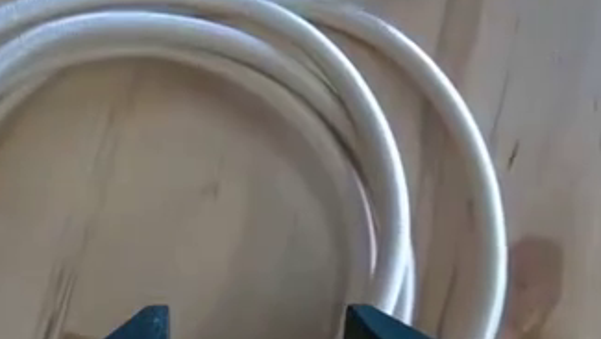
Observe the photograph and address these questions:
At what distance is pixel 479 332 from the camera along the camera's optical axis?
14.8cm

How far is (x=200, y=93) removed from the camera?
164mm

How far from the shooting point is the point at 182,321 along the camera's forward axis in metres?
0.146

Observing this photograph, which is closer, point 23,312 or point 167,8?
point 23,312

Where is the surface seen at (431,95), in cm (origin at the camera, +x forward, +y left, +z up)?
(16.7, -3.4, 1.9)

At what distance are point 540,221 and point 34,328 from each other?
0.132m

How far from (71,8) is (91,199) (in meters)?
0.052

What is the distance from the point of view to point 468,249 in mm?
158

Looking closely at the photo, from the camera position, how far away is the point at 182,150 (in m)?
0.159

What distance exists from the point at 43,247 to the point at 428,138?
4.15 inches

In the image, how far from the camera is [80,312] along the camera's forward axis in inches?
5.70

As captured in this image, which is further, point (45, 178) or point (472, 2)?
point (472, 2)

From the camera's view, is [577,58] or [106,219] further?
[577,58]

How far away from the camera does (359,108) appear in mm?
161

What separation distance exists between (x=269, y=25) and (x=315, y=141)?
0.033 m

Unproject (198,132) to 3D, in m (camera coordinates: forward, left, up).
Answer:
(0.161, 0.028, 0.010)

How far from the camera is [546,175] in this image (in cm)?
16.5

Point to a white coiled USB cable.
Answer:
(163, 225)
